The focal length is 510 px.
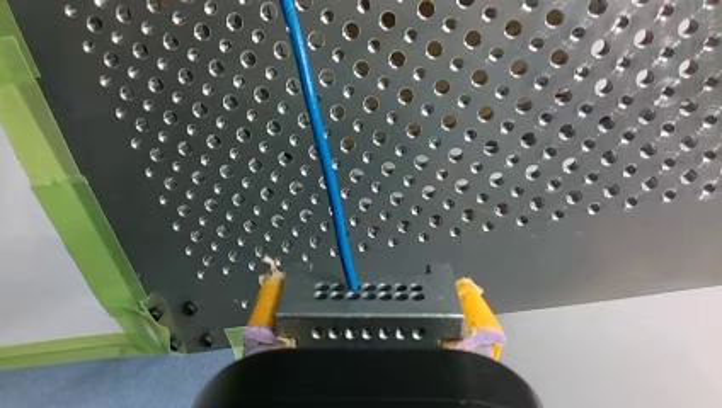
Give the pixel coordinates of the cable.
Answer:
(327, 162)

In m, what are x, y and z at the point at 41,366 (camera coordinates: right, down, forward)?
(-0.267, 0.123, 0.428)

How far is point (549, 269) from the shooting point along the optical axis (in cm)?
31.1

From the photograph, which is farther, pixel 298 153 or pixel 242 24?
pixel 298 153

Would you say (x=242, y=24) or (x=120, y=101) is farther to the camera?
(x=120, y=101)

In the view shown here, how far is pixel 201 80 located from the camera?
0.943ft

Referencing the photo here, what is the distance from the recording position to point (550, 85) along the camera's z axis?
0.26 metres

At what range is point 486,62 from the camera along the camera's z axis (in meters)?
0.26

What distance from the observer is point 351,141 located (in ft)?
0.97

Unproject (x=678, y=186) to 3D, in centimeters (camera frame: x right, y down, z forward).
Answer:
(16.9, -1.7, 27.6)

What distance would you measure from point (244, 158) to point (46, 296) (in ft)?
0.67

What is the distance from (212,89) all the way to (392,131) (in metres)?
0.10

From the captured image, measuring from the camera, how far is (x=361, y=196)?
30.7 cm

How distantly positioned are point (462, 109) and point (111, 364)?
339mm

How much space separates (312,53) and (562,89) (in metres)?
0.13

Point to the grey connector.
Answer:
(370,301)

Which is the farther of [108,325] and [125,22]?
[108,325]

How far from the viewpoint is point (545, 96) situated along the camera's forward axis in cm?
26.3

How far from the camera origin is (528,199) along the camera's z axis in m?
0.29
